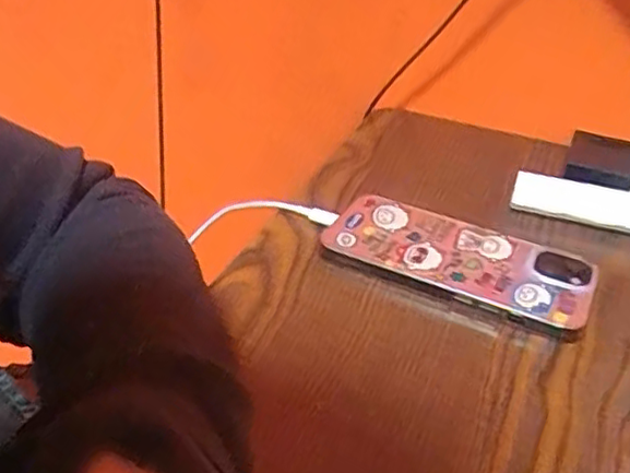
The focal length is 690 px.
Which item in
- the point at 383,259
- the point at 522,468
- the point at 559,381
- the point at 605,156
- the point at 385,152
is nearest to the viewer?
the point at 522,468

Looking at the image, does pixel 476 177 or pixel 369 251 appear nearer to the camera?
pixel 369 251

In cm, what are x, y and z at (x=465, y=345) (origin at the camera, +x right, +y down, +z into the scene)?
(7.2, 5.2, 33.0)

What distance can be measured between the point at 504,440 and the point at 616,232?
7.45 inches

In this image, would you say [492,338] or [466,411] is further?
[492,338]

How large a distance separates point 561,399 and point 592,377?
2.4cm

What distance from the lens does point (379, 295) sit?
0.356 metres

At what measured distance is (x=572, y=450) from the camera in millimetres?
278

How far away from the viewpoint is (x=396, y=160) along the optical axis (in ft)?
2.178

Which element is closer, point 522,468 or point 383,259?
point 522,468

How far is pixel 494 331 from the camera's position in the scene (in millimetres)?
337

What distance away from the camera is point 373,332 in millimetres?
333

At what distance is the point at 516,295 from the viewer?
34.7 centimetres

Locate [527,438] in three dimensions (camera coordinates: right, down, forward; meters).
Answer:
(0.086, 0.082, 0.280)

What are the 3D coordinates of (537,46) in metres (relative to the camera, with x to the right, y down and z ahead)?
(0.173, -0.148, 0.542)

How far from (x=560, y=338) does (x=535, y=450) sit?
69 millimetres

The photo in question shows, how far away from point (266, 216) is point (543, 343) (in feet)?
0.554

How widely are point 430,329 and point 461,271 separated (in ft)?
0.123

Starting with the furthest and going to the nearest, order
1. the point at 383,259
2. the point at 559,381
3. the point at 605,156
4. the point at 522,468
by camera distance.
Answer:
the point at 605,156
the point at 383,259
the point at 559,381
the point at 522,468

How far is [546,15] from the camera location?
0.462 m

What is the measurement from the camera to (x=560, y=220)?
42.3 centimetres

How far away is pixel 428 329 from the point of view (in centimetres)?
34.0

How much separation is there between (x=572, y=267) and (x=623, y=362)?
0.207 feet
